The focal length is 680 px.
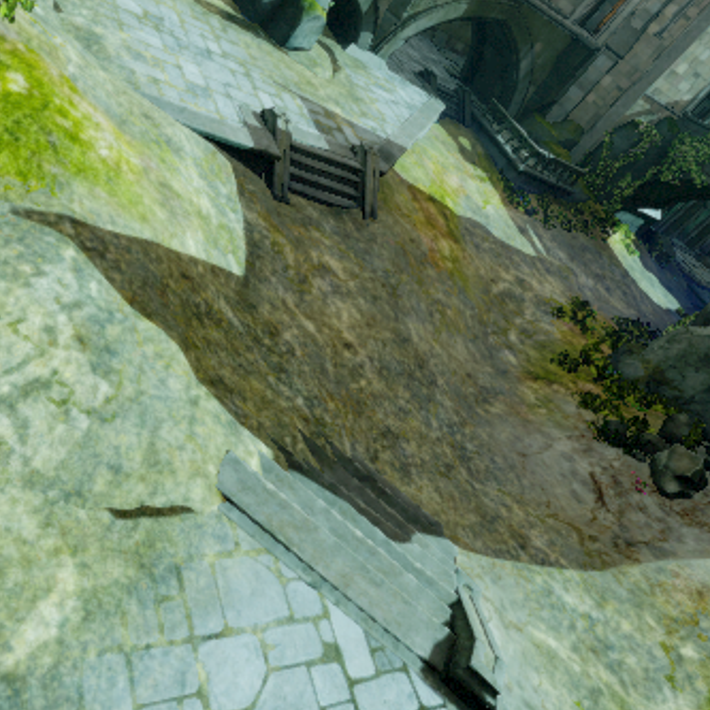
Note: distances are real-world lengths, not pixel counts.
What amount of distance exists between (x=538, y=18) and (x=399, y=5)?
22.0ft

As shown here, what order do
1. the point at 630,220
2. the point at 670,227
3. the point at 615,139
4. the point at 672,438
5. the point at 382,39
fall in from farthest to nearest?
the point at 670,227 > the point at 630,220 > the point at 615,139 > the point at 382,39 > the point at 672,438

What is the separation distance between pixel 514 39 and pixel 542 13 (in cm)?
140

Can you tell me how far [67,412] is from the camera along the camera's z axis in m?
7.44

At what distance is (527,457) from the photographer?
15.6 metres

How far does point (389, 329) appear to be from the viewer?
15209mm

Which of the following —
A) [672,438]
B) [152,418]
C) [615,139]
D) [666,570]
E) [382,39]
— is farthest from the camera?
[615,139]

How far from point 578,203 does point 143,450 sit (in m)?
27.5

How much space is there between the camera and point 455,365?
1673 centimetres

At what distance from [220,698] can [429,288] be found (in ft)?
41.5

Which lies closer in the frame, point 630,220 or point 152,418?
point 152,418

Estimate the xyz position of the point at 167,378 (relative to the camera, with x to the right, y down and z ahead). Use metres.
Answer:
(-2.42, 0.27, 8.64)

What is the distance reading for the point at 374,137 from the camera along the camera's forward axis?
793 inches

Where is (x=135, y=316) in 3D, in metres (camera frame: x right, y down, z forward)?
(-2.89, -0.53, 8.72)

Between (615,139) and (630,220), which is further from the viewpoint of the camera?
(630,220)

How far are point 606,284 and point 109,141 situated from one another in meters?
22.8

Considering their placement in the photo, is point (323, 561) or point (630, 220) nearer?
point (323, 561)

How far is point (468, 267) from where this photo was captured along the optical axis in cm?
2097

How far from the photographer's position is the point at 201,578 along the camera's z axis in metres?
7.61

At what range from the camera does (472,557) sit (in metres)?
12.0

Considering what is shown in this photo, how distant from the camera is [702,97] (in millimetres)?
31122

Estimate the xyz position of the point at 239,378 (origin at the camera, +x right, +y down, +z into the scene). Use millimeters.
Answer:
(-1782, 313, 10379)

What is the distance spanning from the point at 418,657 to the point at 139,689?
3.58 m
